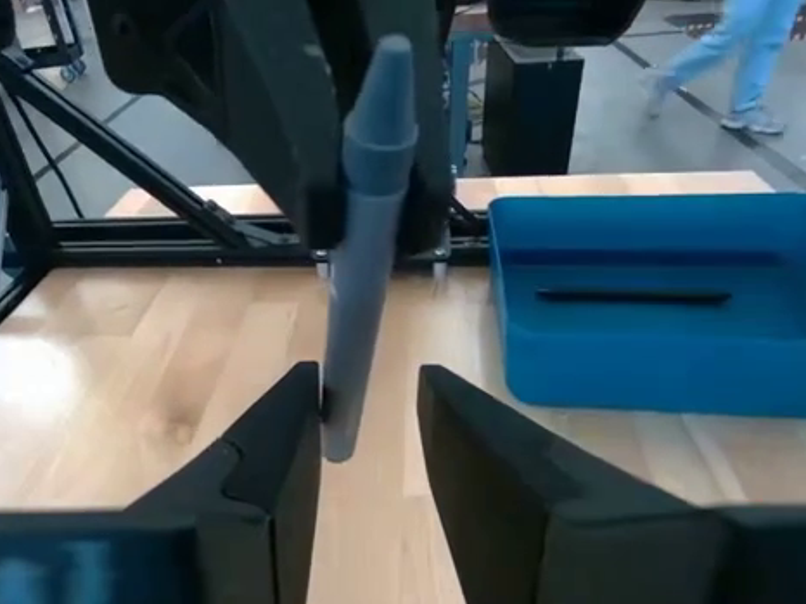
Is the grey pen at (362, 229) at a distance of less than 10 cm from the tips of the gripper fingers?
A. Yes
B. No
A
